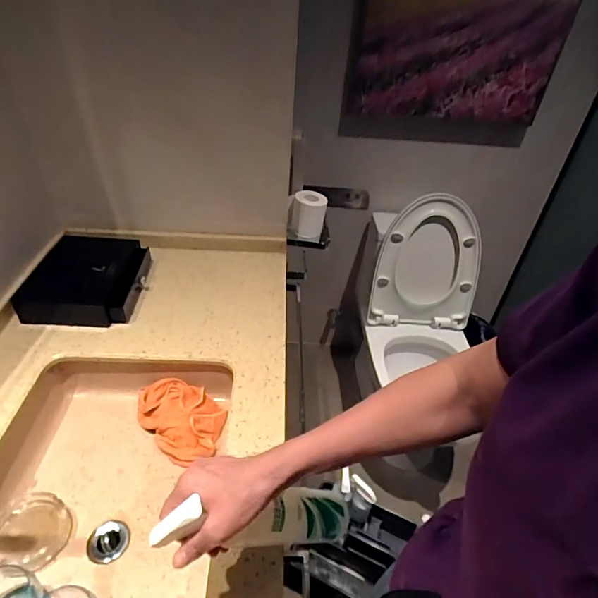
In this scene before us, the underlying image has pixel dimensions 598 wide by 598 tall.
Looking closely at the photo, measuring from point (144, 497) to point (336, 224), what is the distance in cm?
117.0

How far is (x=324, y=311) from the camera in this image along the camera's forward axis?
1.931m

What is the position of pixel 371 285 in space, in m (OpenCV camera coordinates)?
(0.269, -0.048, 1.530)

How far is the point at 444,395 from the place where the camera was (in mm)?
419

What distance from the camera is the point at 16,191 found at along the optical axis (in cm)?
99.5

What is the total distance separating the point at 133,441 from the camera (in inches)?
31.00

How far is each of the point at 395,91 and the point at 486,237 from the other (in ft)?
2.355

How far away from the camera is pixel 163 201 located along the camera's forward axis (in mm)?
1384

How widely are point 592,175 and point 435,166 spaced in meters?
0.589

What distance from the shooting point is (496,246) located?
167.6cm

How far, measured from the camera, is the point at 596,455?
0.201 meters

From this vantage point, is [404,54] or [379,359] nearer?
[404,54]

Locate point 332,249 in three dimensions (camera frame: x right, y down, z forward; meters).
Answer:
(0.136, -0.199, 1.688)

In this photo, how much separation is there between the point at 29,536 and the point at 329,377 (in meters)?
1.204

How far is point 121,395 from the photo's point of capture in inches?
33.82

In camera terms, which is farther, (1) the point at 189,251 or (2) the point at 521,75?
(2) the point at 521,75

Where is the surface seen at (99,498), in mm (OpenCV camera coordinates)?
(-338, 338, 705)

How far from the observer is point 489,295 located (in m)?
1.782

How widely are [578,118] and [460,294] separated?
2.246 ft

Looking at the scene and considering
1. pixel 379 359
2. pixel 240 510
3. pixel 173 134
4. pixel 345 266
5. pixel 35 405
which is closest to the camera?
pixel 240 510

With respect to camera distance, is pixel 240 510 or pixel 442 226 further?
pixel 442 226

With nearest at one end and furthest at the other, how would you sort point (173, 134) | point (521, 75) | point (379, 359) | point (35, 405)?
1. point (35, 405)
2. point (173, 134)
3. point (521, 75)
4. point (379, 359)

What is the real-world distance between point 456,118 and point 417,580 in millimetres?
1322
